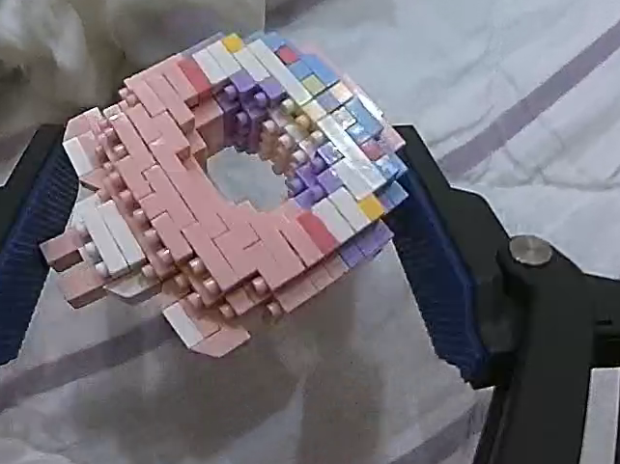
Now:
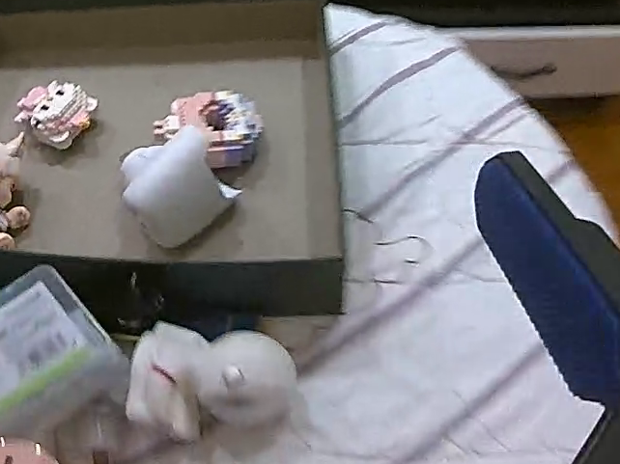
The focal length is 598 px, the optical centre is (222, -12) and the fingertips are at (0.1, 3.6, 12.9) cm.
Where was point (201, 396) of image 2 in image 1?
[108, 15]
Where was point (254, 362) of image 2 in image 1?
out of view
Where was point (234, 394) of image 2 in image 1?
out of view
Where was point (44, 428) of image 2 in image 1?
out of view
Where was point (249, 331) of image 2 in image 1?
out of view
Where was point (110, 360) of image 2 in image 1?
out of view
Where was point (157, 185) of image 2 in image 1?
out of view
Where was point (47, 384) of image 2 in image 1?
out of view
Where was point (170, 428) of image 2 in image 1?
[53, 66]
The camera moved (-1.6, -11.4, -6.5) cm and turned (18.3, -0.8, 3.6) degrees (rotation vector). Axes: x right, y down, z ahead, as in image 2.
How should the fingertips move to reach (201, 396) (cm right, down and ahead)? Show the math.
Same point in image 1: (108, 15)
Lens distortion: too large to triangulate
Depth by eye ≈ 20.4 cm
Right of the camera ≈ -0.9 cm
Down from the camera ≈ 16.8 cm
From the fingertips = (right, down, depth) - fingertips = (-0.9, 16.8, 20.4) - (0.1, 3.6, 12.9) = (-1.0, 13.2, 7.5) cm
Is that point where the fingertips would close? no
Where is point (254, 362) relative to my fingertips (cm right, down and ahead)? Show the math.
Same point in image 1: out of view, so can't triangulate
Depth by eye ≈ 20.7 cm
Right of the camera ≈ 1.3 cm
Down from the camera ≈ 15.1 cm
From the fingertips = (right, down, depth) - fingertips = (1.3, 15.1, 20.7) - (0.1, 3.6, 12.9) = (1.2, 11.5, 7.8) cm
Is that point where the fingertips would close? no
